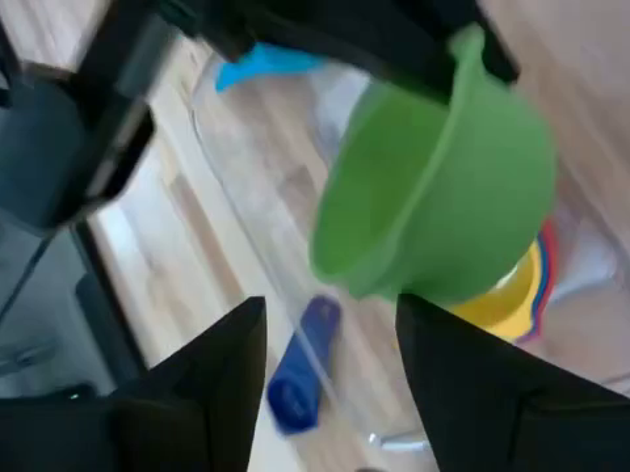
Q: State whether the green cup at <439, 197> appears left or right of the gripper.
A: I'd say right.
